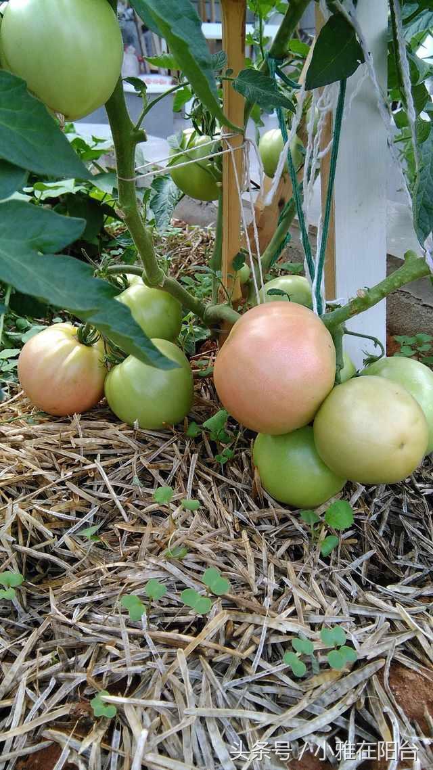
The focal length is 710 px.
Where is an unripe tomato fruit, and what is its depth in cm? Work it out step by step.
Position in the image: (275, 368)
Edges: (254, 429), (297, 305)
Size in pixels = √((297 - 254)² + (429 - 305)²) = 131 px
Actual size ≈ 8.2 cm
Distance = focal length · actual size / size in pixels = 710 · 8.2 / 131 = 44.4 cm
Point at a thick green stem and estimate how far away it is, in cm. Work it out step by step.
Position in the image: (378, 291)
Edges: (326, 325), (425, 260)
Size in pixels = √((425 - 326)² + (325 - 260)²) = 118 px
Actual size ≈ 7.7 cm
Distance = focal length · actual size / size in pixels = 710 · 7.7 / 118 = 46.3 cm
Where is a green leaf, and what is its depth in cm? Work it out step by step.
Position in the image: (333, 54)
Edges: (318, 87), (348, 21)
Size in pixels = √((348 - 318)² + (87 - 21)²) = 72 px
Actual size ≈ 4.6 cm
Distance = focal length · actual size / size in pixels = 710 · 4.6 / 72 = 45.4 cm
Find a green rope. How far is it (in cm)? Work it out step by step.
Position in the image: (329, 195)
Edges: (317, 312), (343, 82)
Size in pixels = √((343 - 317)² + (312 - 82)²) = 231 px
Actual size ≈ 16.2 cm
Distance = focal length · actual size / size in pixels = 710 · 16.2 / 231 = 49.8 cm
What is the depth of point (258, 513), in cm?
51.7
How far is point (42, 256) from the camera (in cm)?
31.8
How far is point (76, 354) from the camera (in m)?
0.613
